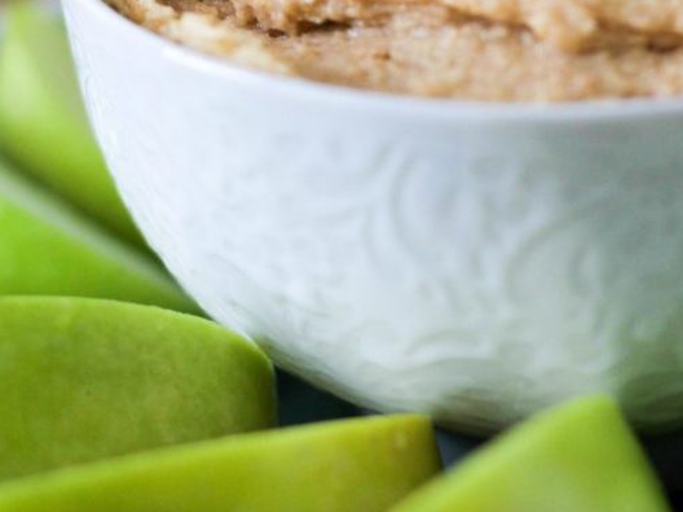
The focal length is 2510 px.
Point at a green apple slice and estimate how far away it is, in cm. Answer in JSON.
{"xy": [47, 114], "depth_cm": 38.2}
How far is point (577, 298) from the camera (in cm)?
29.8
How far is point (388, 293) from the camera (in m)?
0.30
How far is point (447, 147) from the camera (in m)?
0.29
